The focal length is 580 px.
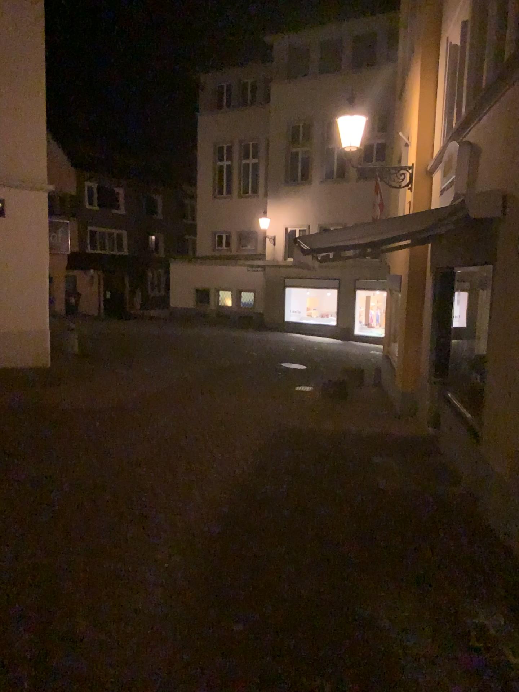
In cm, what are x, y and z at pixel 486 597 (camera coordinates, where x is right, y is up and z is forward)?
(128, -145, 324)

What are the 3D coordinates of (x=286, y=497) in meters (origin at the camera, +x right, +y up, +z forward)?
(0.24, -1.34, 4.88)

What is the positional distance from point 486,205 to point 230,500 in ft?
10.3

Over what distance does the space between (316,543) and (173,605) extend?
1229 mm

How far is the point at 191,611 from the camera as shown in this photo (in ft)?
10.0

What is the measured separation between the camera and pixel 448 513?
178 inches

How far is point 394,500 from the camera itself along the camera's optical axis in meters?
4.82

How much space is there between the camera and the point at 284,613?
120 inches

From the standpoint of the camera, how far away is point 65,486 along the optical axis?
4.62 m

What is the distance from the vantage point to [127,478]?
4957 mm

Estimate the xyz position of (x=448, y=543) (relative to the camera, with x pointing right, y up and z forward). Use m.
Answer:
(1.31, -1.41, 3.98)

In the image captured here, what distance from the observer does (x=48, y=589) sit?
312 cm

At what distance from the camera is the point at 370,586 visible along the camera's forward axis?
3.35m

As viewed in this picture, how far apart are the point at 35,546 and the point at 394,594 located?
2192mm

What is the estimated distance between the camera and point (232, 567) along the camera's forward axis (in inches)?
141
